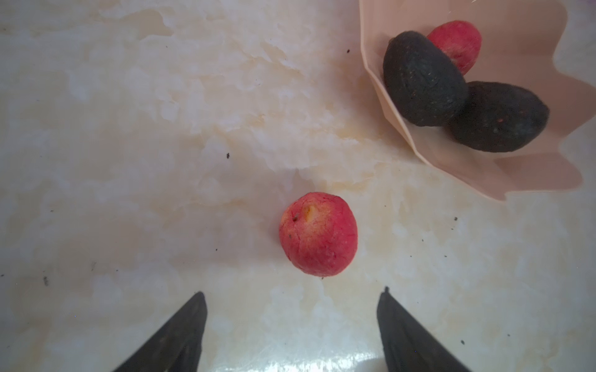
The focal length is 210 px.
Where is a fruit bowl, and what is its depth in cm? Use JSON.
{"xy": [520, 26], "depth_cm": 22.5}
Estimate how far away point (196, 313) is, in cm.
8.4
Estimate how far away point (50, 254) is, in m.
0.140
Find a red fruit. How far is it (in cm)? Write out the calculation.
Position in the image: (456, 36)
Edge pixels: (443, 24), (476, 59)
Span in the image = sqrt((476 - 443)^2 + (59 - 24)^2) = 48 px
Actual span ≈ 4.5 cm
Distance from the camera = focal length * actual span / span in the image = 210 * 4.5 / 48 = 19.7 cm
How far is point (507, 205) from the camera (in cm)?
24.0
